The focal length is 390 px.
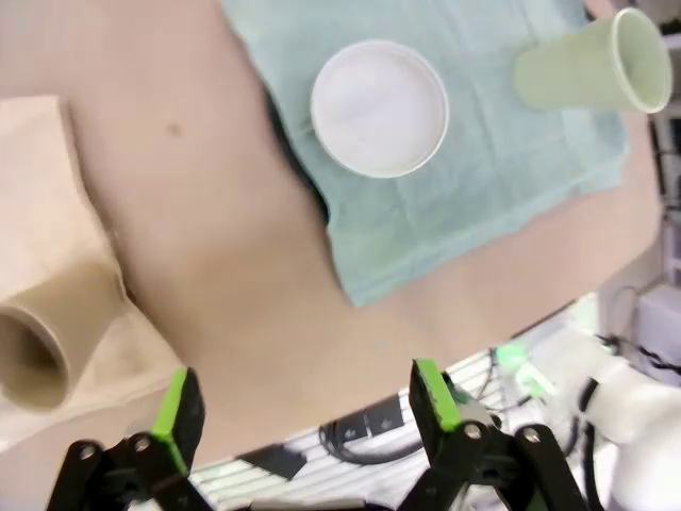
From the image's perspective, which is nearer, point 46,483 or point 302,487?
point 46,483

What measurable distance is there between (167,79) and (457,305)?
1.245 ft

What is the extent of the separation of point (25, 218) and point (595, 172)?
0.63 meters

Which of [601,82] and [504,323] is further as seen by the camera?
[504,323]

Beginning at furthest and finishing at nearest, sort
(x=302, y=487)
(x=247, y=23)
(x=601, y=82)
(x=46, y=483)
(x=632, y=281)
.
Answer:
1. (x=632, y=281)
2. (x=302, y=487)
3. (x=46, y=483)
4. (x=247, y=23)
5. (x=601, y=82)

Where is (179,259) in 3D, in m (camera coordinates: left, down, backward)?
(0.148, -0.004, -0.355)

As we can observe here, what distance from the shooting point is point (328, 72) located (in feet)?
1.04

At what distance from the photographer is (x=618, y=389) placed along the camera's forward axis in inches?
17.02

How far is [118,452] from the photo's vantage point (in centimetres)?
9.1

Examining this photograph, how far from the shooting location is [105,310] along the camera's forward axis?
298 millimetres

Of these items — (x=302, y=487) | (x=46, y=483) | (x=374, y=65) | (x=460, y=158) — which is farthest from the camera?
(x=302, y=487)

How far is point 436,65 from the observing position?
33.6 cm

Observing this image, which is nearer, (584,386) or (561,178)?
(561,178)

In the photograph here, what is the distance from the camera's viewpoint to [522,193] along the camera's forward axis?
36.9 cm

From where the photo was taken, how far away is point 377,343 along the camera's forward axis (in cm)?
41.2

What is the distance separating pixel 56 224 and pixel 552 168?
522 millimetres

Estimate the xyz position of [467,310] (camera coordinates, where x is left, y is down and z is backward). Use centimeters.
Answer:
(-15.4, 5.3, -42.0)

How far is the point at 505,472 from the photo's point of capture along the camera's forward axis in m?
0.09

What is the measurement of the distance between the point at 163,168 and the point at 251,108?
100 mm

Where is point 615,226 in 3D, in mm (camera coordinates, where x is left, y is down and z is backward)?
(-390, -51, -431)

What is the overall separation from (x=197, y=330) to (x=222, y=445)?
0.16m

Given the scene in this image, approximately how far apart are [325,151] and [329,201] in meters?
0.04

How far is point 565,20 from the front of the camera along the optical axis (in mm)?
338
